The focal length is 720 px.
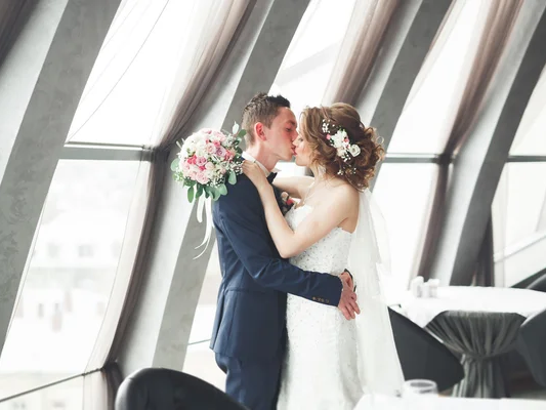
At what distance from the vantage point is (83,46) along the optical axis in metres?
3.49

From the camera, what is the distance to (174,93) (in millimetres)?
4390

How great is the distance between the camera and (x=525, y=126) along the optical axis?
769cm

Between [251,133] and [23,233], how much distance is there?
1249mm

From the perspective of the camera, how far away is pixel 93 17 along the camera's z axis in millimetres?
3479

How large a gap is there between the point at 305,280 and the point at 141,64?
2065 millimetres

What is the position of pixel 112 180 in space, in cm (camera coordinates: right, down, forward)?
(-102, -15, 456)

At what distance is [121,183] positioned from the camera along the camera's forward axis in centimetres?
462

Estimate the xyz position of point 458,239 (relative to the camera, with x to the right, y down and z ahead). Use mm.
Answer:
(1849, 342, 7120)

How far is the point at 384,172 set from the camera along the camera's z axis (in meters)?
7.12

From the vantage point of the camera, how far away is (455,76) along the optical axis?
22.0 ft

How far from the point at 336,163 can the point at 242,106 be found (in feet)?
5.38

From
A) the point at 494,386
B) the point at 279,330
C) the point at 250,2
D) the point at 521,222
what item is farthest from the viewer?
the point at 521,222

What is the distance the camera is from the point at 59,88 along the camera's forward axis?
3.47 m

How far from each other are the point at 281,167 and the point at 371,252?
103 inches

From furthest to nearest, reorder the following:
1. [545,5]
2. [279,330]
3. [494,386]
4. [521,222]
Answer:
[521,222] → [545,5] → [494,386] → [279,330]

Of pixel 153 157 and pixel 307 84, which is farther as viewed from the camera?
pixel 307 84

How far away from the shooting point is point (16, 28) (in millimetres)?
3458

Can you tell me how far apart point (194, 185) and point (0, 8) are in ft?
4.16

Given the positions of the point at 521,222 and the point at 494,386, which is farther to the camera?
the point at 521,222

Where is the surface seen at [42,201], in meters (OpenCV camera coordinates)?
(-1.15, -0.02, 3.59)

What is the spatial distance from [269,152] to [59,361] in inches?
90.7

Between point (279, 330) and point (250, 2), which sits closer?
point (279, 330)
